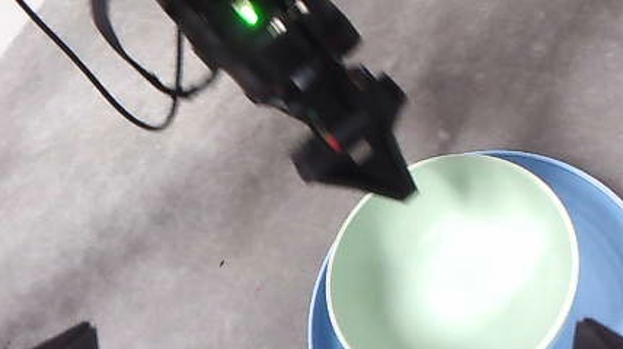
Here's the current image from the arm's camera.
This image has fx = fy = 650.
In this image, should the gripper shift left or right to widen the gap between itself and the bowl at (x=456, y=275)?
Left.
If the camera-carrying gripper advances 10 centimetres, do the fingertips travel past the point even with the bowl at (x=456, y=275)? Return a boolean.
False
